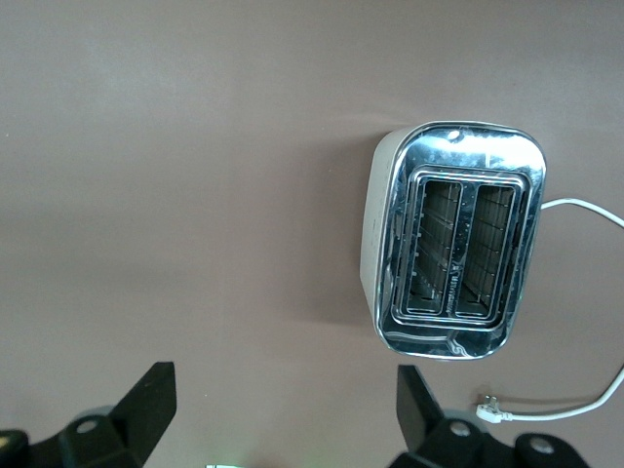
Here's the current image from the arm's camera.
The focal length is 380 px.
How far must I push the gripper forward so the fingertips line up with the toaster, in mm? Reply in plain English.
Around 218 millimeters to go.

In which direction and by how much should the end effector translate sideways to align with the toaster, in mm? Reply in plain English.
For the toaster: 154 millimeters to the right.

